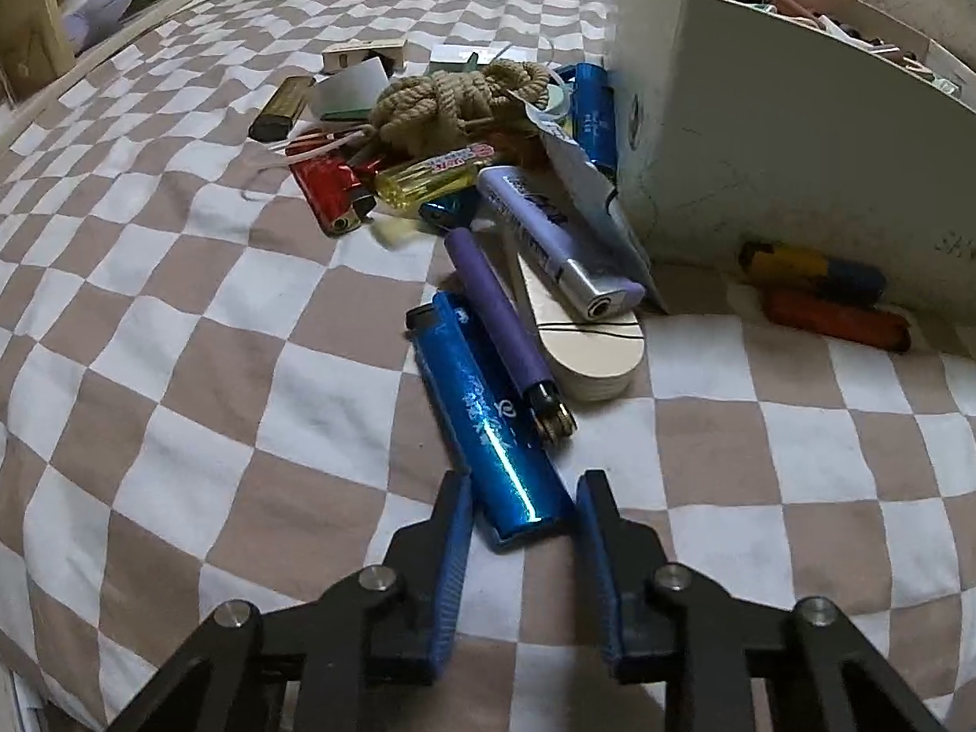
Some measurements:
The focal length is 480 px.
- Which side of the purple lighter at (502, 319) is the midpoint between the purple lighter at (502, 319) and the red lighter at (324, 187), right or left?
(A) right
(B) left
- B
- Sweeping your eyes right to left across the picture, which one do you see second, the red lighter at (324, 187) or the lilac lighter at (557, 240)?
(A) the red lighter
(B) the lilac lighter
- A
